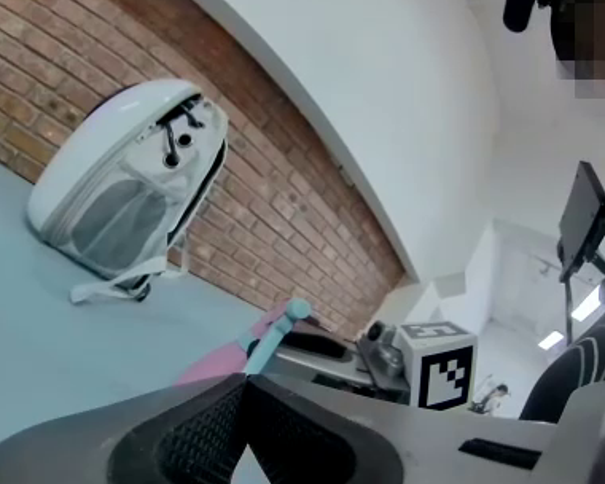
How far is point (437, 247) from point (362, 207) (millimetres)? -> The distance is about 753 mm.
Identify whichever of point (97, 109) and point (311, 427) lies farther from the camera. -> Point (97, 109) is further away.
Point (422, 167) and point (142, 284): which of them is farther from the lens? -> Point (422, 167) is deeper.
